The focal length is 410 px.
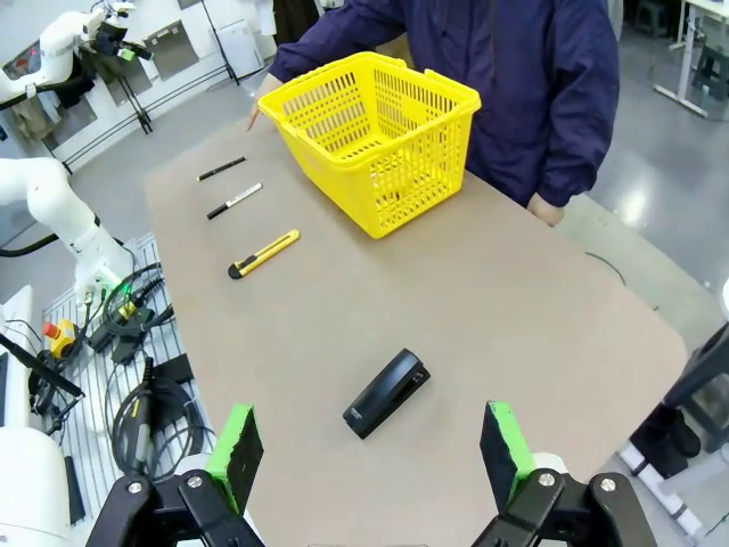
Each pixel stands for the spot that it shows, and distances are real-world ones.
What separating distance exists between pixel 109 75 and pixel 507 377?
4281 millimetres

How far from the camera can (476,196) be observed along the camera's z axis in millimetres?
697

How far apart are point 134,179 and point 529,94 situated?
3.22 meters

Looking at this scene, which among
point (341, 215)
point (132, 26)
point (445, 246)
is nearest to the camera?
point (445, 246)

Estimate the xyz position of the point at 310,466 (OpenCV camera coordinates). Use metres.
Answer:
(-0.067, 0.227, 0.472)

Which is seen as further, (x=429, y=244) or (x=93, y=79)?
(x=93, y=79)

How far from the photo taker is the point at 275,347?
59.5cm

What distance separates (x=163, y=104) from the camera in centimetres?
364.7

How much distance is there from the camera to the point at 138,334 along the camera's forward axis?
84.3 cm

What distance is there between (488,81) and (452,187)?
0.22m

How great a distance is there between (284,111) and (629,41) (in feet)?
13.70

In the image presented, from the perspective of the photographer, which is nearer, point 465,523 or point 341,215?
point 465,523

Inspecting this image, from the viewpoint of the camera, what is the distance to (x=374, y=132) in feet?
2.83

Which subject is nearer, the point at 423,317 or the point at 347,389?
the point at 347,389

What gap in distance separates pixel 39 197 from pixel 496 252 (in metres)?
0.95

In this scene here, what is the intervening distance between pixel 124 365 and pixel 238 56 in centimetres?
370.5

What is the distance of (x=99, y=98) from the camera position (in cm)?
319.5

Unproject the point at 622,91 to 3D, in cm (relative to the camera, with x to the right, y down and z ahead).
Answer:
(192.8, -142.6, 243.3)

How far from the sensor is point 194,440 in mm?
671

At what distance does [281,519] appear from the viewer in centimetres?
43.5

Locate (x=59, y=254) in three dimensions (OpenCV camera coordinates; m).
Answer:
(-2.462, -0.223, 2.688)

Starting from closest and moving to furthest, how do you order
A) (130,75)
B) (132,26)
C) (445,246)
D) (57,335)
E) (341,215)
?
1. (445,246)
2. (341,215)
3. (57,335)
4. (132,26)
5. (130,75)

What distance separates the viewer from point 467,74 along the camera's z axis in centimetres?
70.2
